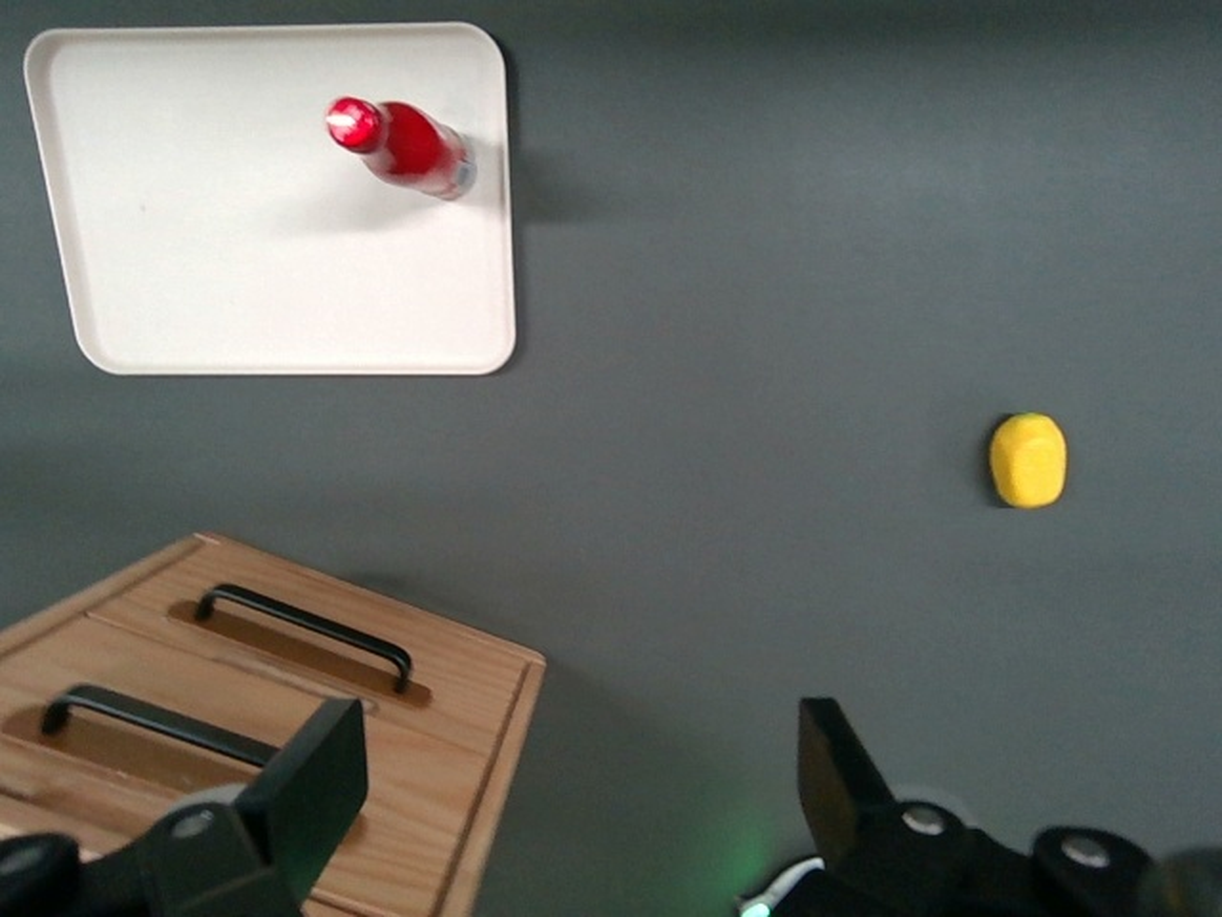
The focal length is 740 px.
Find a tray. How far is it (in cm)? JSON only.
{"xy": [231, 243], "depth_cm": 59.9}
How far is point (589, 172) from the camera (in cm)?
57.5
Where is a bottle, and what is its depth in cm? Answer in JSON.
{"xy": [405, 148], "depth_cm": 44.5}
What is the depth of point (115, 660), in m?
0.467
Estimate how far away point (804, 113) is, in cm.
55.8
